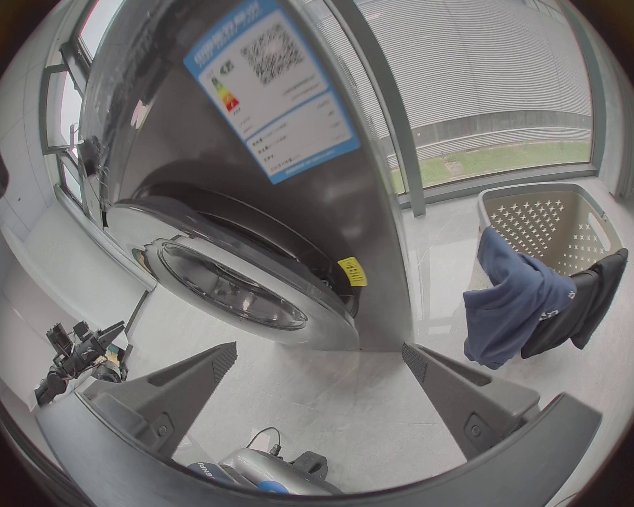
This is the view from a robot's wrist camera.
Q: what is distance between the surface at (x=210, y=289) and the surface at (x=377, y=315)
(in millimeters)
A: 391 millimeters
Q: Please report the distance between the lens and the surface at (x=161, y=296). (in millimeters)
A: 2005 millimeters
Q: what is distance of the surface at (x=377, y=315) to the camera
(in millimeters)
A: 278 millimeters
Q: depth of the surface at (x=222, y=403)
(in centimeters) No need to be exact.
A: 63 centimeters
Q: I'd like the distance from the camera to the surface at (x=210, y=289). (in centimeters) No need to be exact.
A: 41 centimeters
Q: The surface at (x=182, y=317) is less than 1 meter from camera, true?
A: no
